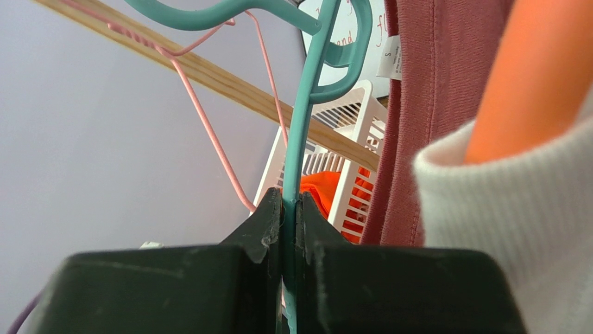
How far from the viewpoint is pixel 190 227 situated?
708mm

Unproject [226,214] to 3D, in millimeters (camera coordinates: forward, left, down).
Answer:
(756, 166, 123)

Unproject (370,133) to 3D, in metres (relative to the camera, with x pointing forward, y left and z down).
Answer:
(0.583, -0.152, -0.064)

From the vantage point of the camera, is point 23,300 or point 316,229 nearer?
point 316,229

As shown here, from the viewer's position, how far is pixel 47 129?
1.820ft

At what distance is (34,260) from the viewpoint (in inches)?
21.73

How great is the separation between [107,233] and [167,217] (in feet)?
0.391

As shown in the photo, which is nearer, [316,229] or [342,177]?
[316,229]

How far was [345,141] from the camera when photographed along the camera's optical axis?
0.371 meters

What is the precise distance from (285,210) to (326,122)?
0.677m

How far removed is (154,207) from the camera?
26.14 inches

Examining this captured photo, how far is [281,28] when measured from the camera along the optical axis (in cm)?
82.1

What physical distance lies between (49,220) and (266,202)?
63.5 cm

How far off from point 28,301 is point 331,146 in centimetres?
63.2

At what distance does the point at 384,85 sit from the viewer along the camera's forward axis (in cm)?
66.0

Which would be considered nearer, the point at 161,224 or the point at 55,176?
the point at 55,176

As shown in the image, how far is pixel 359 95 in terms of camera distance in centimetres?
58.6
